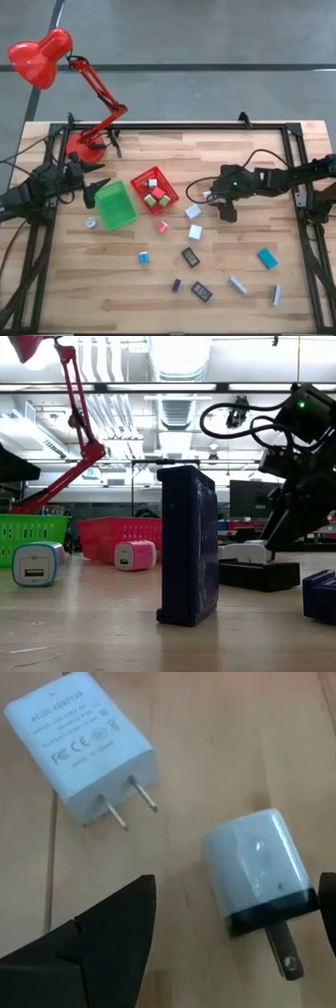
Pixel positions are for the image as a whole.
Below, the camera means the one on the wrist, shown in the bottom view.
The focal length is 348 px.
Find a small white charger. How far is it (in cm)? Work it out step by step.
Pixel: (254, 871)
Edges: (235, 818), (298, 978)
Span in pixels = √((298 − 235)² + (978 − 818)²) = 172 px
True span ≈ 5.4 cm
Distance from the camera = focal length × true span / span in pixels = 348 × 5.4 / 172 = 10.9 cm
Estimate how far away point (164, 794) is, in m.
0.14
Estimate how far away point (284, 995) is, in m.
0.12
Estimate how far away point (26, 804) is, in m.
0.14
